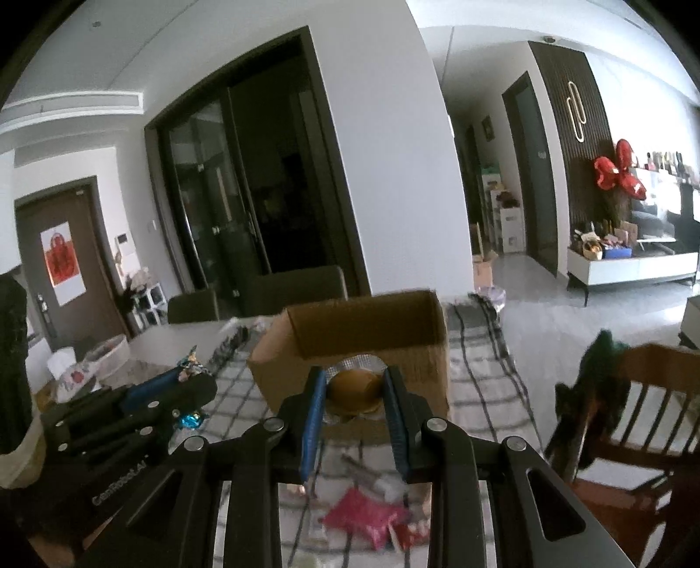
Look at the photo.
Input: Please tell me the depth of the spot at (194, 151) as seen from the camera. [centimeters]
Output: Somewhere near 151.9 centimeters.
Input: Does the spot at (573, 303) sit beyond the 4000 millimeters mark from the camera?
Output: Nope
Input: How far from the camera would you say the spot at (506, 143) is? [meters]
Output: Depth: 2.665 meters.
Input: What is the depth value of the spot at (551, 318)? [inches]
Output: About 62.5 inches from the camera.
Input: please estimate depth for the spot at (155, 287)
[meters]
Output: It's about 1.898 meters away.
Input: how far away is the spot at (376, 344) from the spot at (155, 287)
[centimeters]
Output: About 231.6 centimeters apart.
